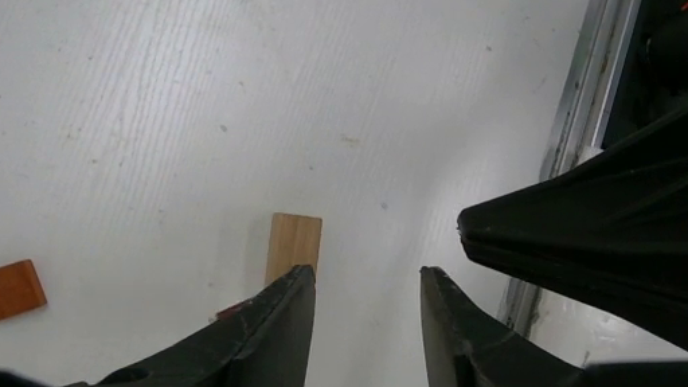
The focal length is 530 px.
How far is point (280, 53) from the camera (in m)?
0.361
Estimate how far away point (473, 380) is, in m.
0.070
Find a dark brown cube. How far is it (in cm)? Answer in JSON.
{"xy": [8, 292], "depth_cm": 30.5}
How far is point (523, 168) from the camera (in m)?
0.421
